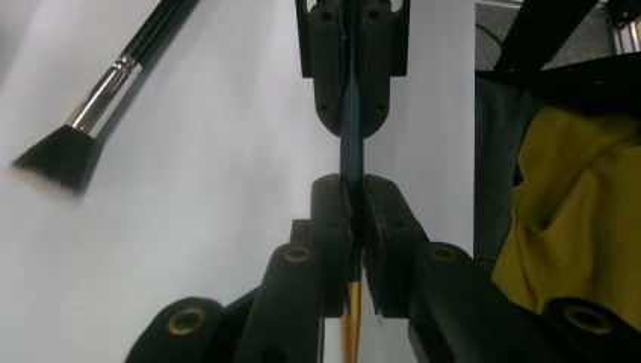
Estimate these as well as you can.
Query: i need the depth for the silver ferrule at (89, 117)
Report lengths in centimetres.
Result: 15.7 centimetres
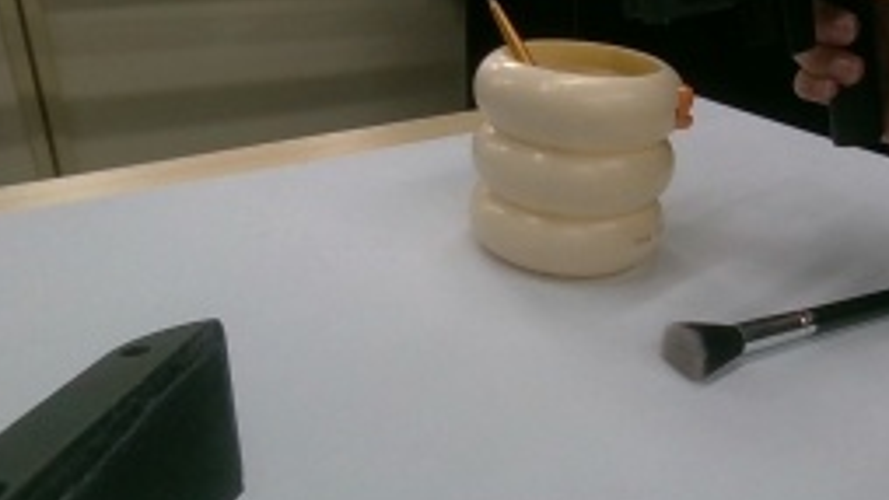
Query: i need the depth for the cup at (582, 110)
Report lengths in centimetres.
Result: 33.3 centimetres
